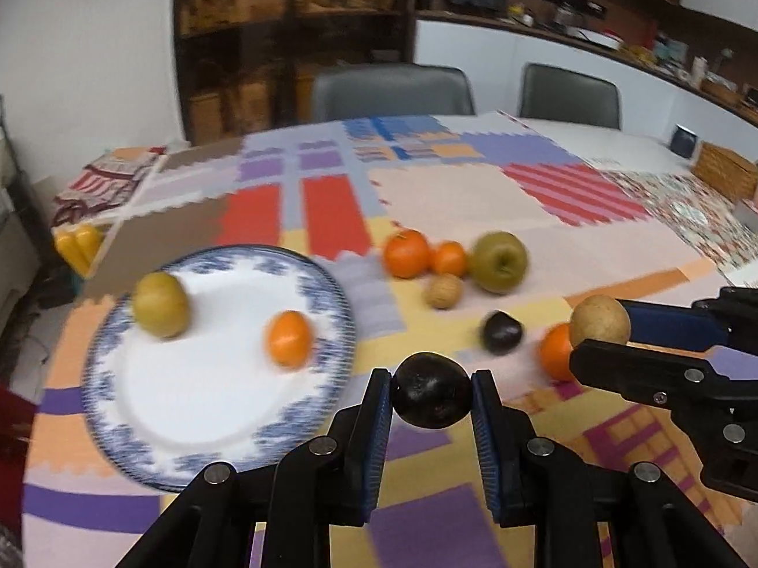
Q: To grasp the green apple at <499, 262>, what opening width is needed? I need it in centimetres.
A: approx. 4.8 cm
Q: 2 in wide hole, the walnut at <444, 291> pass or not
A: yes
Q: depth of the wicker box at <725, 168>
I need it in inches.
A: approx. 23.9 in
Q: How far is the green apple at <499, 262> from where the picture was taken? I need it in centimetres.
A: approx. 26.6 cm
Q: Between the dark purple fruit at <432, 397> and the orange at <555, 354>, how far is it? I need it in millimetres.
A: approx. 133 mm
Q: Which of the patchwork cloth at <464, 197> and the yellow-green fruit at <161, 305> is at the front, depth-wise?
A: the yellow-green fruit
